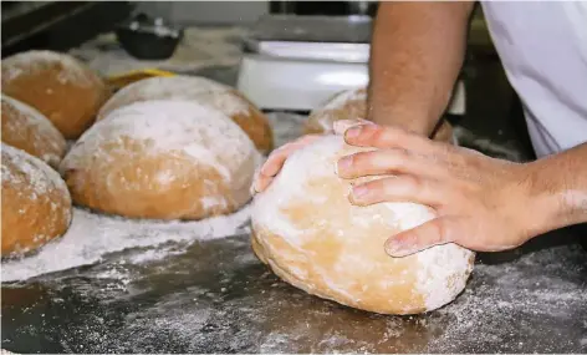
* **farther object (the scale | the round dough ball at pixel <350, 241>):** scale
* **point <320, 299> depth estimate (m):** 1.20
* **sensor-to-point <559, 208> distance (m):** 1.11
* **point <429, 262> z-depth (m):** 1.15
* **point <20, 294> depth (m):** 1.21
